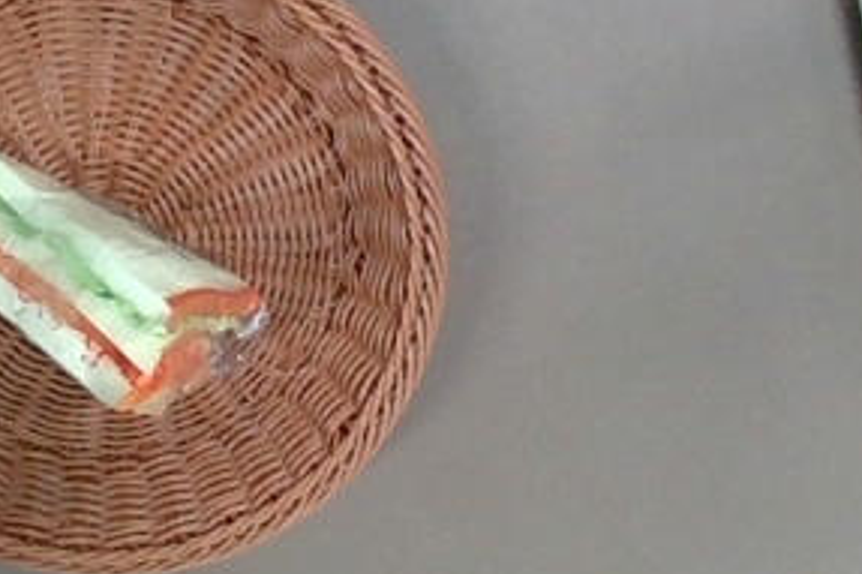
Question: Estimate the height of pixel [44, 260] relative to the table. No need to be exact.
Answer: 82 millimetres

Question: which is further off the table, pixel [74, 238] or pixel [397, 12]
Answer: pixel [74, 238]

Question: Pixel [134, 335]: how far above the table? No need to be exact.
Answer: 117 millimetres

